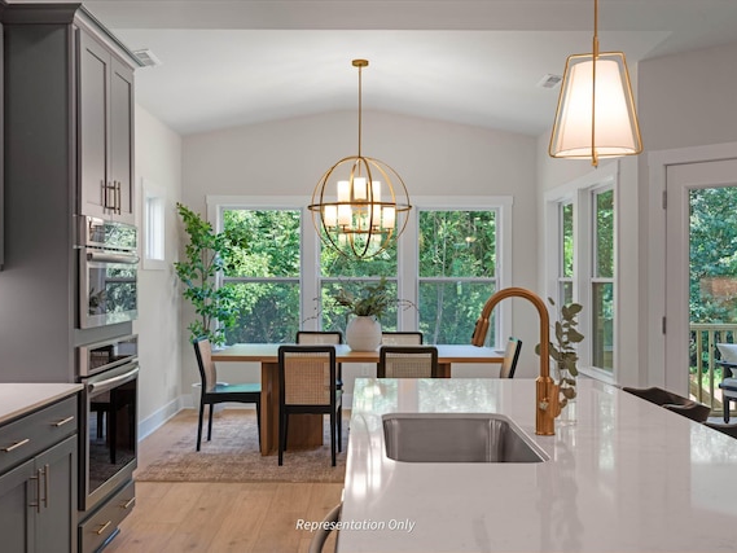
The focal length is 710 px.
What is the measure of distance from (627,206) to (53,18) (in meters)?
3.51

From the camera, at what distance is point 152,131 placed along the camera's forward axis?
6047 mm

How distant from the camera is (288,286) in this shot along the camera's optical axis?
23.6 feet

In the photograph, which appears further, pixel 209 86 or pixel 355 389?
pixel 209 86

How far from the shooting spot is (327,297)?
23.5ft

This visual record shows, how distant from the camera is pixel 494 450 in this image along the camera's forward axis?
216 centimetres

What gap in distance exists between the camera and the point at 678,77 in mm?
4358

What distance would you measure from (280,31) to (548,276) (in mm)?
3449

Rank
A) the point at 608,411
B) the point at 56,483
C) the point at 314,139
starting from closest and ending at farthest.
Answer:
the point at 608,411 → the point at 56,483 → the point at 314,139

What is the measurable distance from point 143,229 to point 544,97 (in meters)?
3.44

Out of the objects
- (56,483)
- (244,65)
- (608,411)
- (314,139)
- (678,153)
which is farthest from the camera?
(314,139)

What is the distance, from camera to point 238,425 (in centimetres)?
638

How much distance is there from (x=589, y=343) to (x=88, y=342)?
4021mm

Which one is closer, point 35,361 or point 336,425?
point 35,361

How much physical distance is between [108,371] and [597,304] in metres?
3.78

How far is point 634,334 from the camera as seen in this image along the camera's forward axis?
456 centimetres

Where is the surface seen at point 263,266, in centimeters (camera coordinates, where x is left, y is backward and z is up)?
(106, -716, 10)

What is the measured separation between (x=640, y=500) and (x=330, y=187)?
603 centimetres

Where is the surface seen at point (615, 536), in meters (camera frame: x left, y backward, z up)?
(-0.39, -1.14, -0.42)

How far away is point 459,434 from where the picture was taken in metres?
2.17

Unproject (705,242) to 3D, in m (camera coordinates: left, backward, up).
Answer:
(-2.03, -4.31, 0.20)

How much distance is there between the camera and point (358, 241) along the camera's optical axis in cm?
681

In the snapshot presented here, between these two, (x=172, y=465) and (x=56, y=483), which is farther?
(x=172, y=465)
